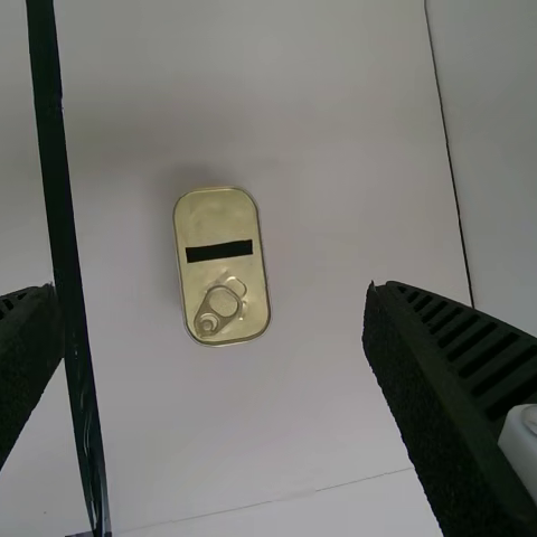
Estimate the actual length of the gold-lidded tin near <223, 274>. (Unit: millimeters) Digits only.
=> 100
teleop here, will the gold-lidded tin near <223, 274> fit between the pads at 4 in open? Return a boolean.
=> True
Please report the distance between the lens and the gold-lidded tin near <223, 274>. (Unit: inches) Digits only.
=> 11.1
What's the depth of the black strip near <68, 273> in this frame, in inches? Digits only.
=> 12.2
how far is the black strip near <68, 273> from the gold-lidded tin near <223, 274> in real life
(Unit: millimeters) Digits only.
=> 114
